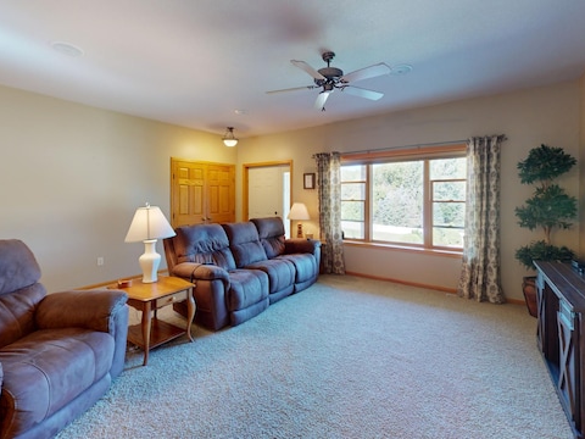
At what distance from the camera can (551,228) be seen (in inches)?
146

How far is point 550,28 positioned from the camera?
2.43 m

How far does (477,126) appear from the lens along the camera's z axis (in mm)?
4137

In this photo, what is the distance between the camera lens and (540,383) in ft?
7.42

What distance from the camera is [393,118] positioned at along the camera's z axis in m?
4.77

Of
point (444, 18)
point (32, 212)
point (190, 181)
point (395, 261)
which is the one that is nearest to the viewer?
point (444, 18)

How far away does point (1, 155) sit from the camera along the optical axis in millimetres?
3576

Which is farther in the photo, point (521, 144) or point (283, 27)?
point (521, 144)

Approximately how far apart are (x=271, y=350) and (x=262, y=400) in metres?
0.67

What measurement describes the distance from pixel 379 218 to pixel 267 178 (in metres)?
2.44

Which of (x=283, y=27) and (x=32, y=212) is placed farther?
(x=32, y=212)

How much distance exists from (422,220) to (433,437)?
3408 mm

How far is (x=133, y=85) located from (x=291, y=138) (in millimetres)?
2961

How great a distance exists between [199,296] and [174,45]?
7.65 feet

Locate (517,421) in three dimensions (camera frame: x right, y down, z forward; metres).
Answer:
(1.37, 1.23, 1.90)

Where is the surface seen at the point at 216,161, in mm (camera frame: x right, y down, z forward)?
(-1556, -1177, 6224)

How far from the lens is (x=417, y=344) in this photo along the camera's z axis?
286 cm

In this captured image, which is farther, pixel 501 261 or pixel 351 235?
pixel 351 235

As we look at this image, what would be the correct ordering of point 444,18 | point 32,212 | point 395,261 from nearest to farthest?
point 444,18 → point 32,212 → point 395,261

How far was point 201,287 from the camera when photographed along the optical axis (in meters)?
3.10

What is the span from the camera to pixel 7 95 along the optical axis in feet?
11.8

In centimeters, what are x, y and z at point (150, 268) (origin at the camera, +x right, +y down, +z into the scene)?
(-132, 46, 283)

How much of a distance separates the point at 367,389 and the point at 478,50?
300cm
